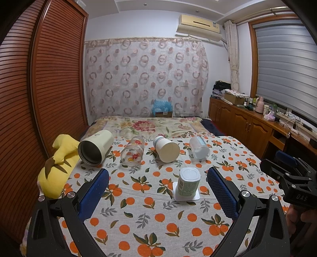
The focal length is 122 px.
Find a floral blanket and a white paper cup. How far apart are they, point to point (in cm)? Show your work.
Floral blanket: at (150, 126), depth: about 134.0 cm
White paper cup: at (167, 151), depth: about 36.0 cm
Offset across the image: about 17.1 cm
Depth offset = 134.0 - 36.0 = 98.0 cm
Straight-line distance = sqrt(offset across the image^2 + depth offset^2) = sqrt(17.1^2 + 98.0^2) = 99.5 cm
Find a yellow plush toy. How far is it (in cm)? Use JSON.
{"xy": [57, 166], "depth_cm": 40.3}
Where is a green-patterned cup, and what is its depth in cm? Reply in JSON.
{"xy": [188, 182], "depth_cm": 23.0}
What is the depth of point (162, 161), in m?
0.367
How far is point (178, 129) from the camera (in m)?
1.295
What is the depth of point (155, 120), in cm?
150.3
